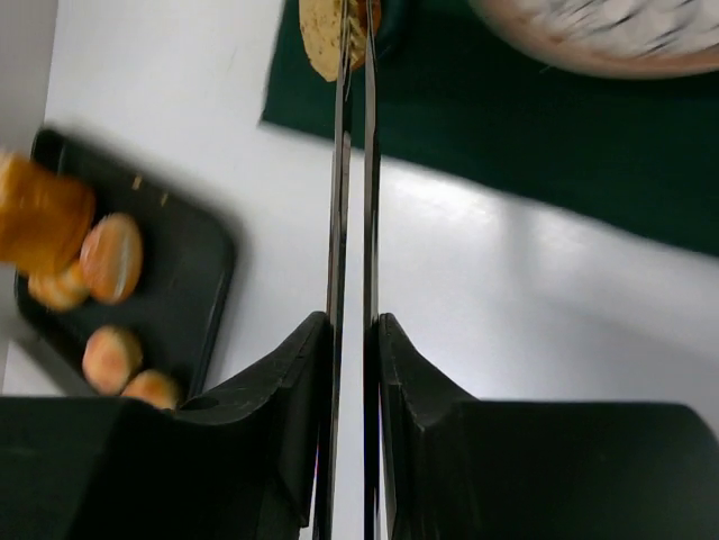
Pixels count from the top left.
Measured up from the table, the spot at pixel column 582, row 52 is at three centimetres.
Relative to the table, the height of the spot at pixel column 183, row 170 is zero centimetres.
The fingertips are thirteen centimetres off the table.
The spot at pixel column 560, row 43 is three centimetres above the table.
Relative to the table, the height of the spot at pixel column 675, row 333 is zero centimetres.
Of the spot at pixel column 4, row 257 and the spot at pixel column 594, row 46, the spot at pixel column 4, row 257 is higher.
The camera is twenty-six centimetres above the table.
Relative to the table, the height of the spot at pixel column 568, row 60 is four centimetres.
